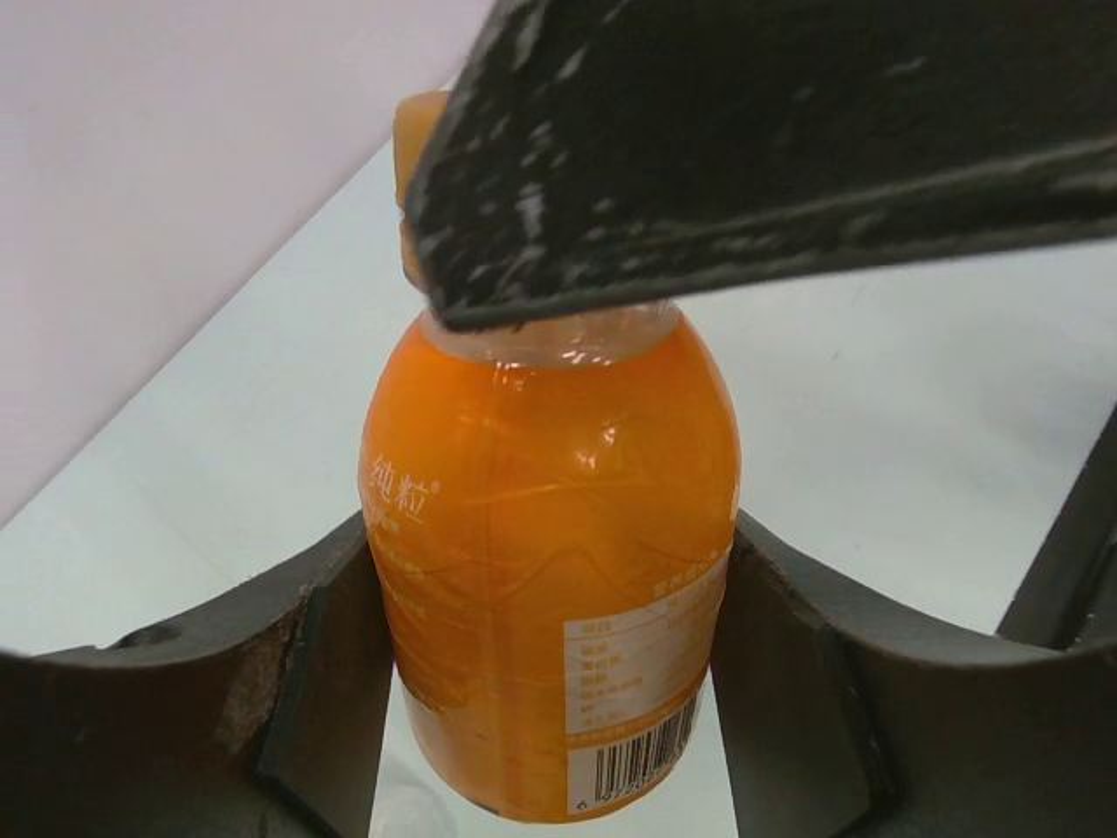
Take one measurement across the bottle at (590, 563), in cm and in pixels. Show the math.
Physical size ≈ 5.3 cm
Edges: (379, 571), (726, 558)
Size in the image = √((726 - 379)² + (571 - 558)²) = 347 px
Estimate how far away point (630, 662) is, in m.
0.102
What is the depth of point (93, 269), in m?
0.586
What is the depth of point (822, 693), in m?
0.076
